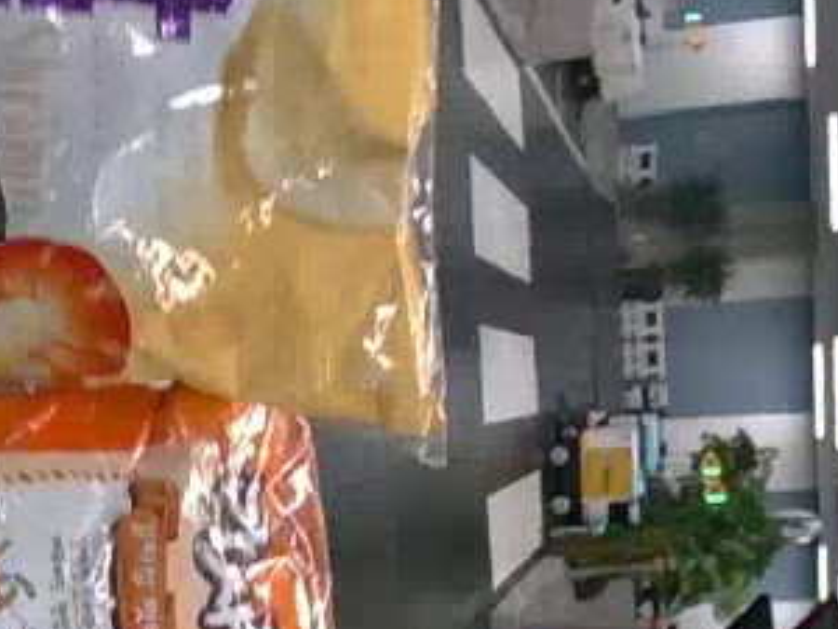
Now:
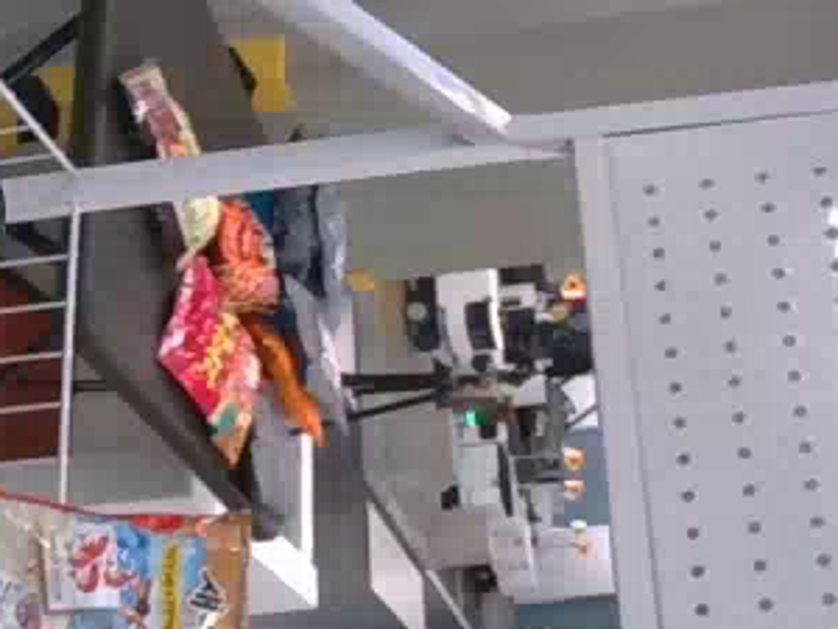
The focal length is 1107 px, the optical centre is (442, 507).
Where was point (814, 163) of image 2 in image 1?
out of view
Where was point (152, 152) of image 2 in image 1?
out of view
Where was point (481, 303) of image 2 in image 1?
out of view
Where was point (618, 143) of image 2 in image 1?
out of view
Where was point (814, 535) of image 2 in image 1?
out of view
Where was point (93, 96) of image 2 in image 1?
out of view
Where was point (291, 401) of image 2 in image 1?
out of view
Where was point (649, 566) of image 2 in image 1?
out of view
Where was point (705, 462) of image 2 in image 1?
out of view
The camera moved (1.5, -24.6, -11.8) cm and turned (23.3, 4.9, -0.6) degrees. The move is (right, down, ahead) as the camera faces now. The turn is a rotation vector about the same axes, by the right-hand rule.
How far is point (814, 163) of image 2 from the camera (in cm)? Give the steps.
Same point in image 1: out of view, so can't triangulate
Depth by eye ≈ 49.3 cm
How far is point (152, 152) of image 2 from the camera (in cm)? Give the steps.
Same point in image 1: out of view, so can't triangulate
Depth by eye ≈ 137.5 cm
